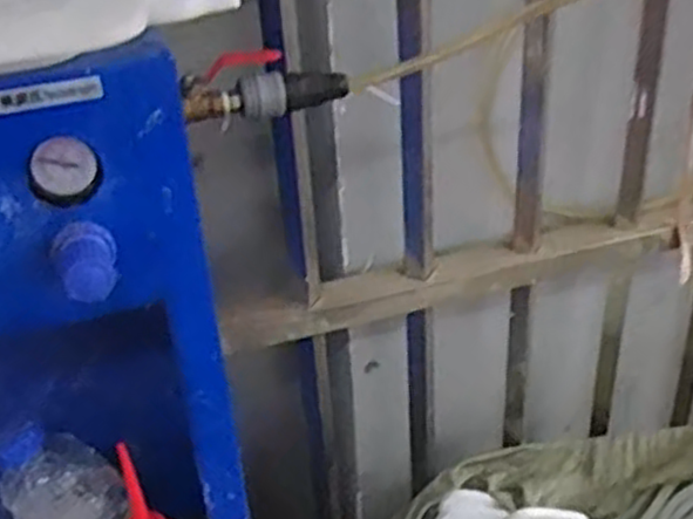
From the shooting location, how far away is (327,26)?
644 millimetres

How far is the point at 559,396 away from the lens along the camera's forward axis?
36.18 inches

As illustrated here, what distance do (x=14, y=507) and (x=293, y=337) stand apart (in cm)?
24.6

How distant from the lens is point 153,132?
46.7cm

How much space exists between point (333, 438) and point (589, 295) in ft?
0.932

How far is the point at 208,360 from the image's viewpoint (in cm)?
55.2

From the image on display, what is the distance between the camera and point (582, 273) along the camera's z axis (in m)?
0.827

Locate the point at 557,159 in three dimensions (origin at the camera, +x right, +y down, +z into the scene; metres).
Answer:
(0.181, -0.085, 0.764)

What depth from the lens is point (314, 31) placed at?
648 mm

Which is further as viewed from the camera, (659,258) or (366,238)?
(659,258)

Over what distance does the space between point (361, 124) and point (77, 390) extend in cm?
30.0

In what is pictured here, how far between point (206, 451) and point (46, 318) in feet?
0.499

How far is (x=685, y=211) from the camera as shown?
2.548 feet

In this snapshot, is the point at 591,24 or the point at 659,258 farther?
the point at 659,258

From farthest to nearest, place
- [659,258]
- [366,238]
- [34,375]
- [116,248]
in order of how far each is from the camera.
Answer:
1. [659,258]
2. [366,238]
3. [34,375]
4. [116,248]

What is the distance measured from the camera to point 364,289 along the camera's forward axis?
2.340 ft

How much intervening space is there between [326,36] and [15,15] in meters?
0.233

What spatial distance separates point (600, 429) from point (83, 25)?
2.075 ft

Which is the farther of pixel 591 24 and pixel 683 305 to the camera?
pixel 683 305

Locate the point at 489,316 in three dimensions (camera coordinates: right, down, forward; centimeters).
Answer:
(13.6, 5.6, 83.7)

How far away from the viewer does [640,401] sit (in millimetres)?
953

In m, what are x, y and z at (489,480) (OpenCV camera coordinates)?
(0.137, 0.213, 0.831)

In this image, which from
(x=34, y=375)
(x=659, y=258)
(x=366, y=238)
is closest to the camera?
(x=34, y=375)
